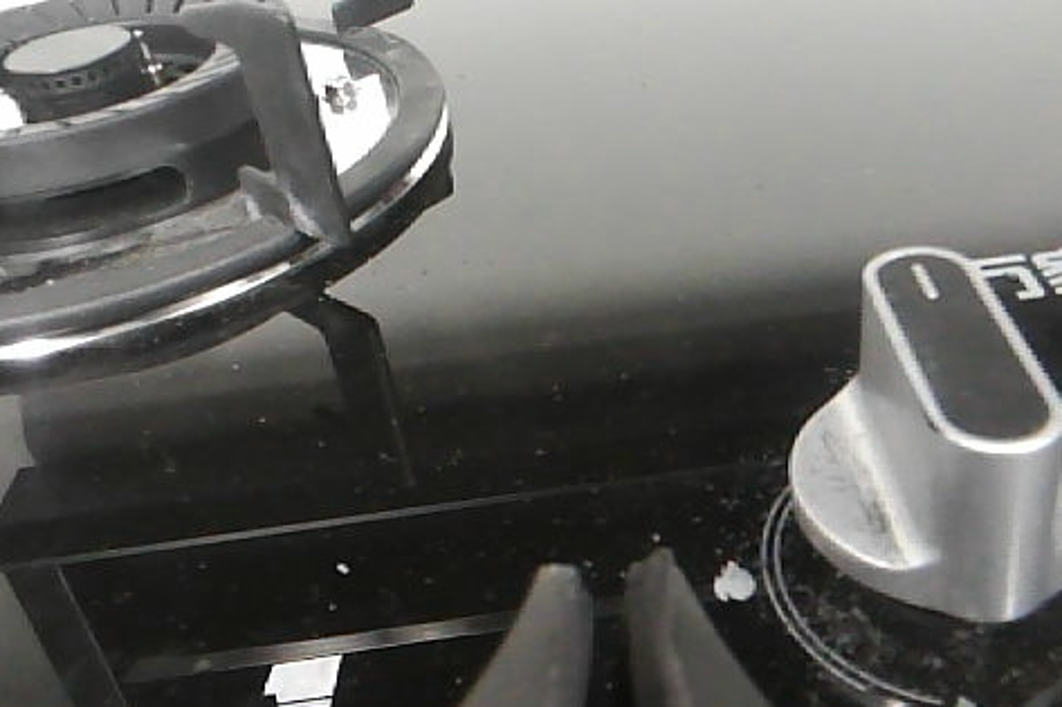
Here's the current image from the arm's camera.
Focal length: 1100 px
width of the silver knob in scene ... 3.7 cm
